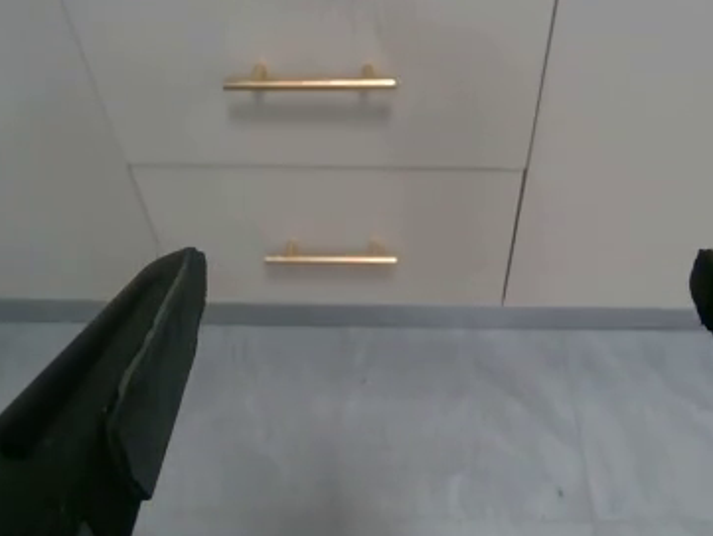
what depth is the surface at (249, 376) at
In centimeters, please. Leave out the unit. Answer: 91.8
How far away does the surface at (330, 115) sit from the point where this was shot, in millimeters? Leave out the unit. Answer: 685
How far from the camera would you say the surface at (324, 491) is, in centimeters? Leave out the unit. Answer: 80.2
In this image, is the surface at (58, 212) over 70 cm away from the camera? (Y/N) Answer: Y
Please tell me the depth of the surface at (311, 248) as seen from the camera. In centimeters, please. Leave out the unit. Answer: 84.6
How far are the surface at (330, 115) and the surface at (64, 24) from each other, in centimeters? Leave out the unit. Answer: 26.1
